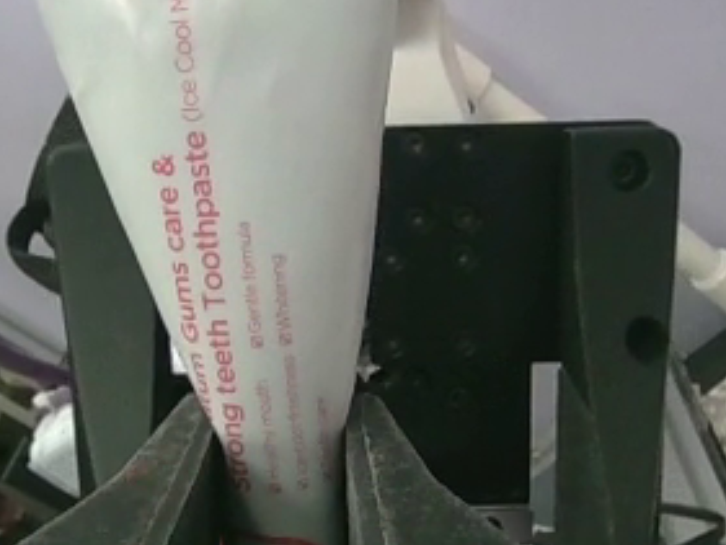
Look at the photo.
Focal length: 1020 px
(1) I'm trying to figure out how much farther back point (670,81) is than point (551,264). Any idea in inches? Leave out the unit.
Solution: 17.5
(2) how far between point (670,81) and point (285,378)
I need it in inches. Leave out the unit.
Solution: 22.9
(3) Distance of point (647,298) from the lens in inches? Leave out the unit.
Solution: 7.5
